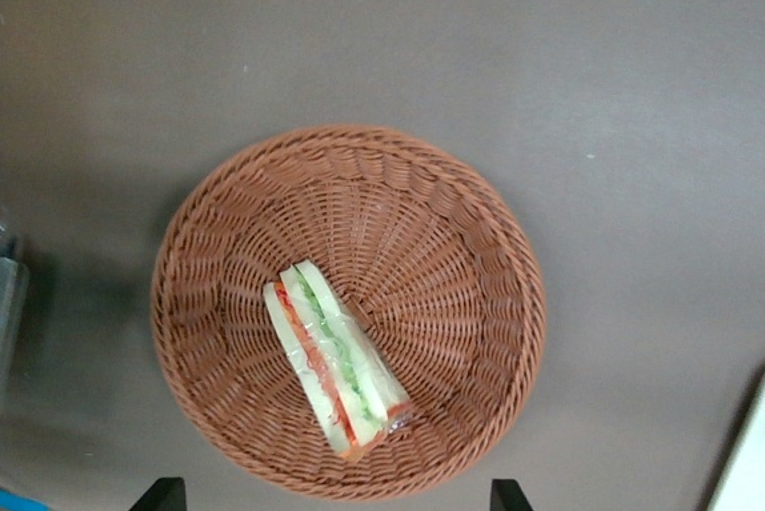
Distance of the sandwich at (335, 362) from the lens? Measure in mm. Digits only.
352

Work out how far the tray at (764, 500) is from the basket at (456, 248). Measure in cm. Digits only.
36.7

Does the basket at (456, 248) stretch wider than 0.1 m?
yes

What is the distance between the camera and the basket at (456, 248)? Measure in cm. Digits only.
40.4

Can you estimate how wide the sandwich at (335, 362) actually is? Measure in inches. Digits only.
2.2

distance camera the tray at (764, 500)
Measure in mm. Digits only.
465

